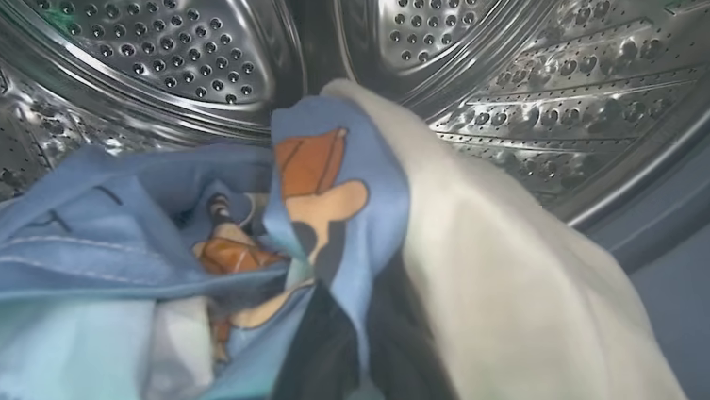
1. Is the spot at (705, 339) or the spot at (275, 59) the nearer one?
spot at (705, 339)
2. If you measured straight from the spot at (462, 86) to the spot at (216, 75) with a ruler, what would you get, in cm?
18.4
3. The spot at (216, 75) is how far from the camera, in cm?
33.9
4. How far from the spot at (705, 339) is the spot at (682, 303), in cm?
1.0
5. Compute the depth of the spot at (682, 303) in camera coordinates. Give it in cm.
11.6
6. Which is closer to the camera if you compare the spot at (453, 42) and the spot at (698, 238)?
spot at (698, 238)
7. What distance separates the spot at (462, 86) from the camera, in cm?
34.7
